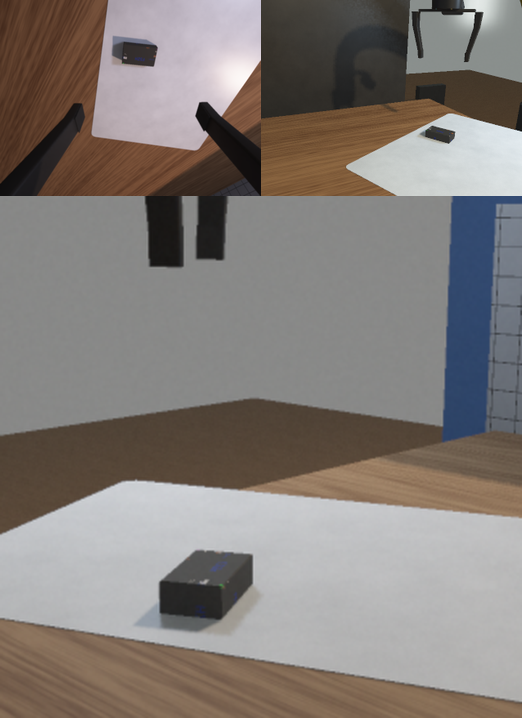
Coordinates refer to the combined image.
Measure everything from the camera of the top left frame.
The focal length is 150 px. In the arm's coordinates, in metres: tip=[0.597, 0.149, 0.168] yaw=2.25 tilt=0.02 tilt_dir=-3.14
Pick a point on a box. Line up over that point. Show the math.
Box: pixel (139, 54)
Spot straight below the gripper: (133, 53)
Offset right in the picture ≈ 0.012 m
Offset up in the picture ≈ -0.002 m
Picture right, in the arm's axes = (cos(yaw), sin(yaw)) = (cos(2.25), sin(2.25)) = (-0.628, 0.778)
Picture up, in the arm's axes = (-sin(yaw), cos(yaw)) = (-0.778, -0.628)
Move = offset right · picture right + offset up · picture up = 0.012 · (-0.628, 0.778) + (-0.002) · (-0.778, -0.628) = (-0.006, 0.011) m
Goal = tip + move = (0.597, 0.149) + (-0.006, 0.011) = (0.591, 0.160) m
Distance to move = √((-0.006)² + 0.011²) = 0.013 m
Lined up before moving (within 0.02 m)? 0.013 < 0.02, so yes
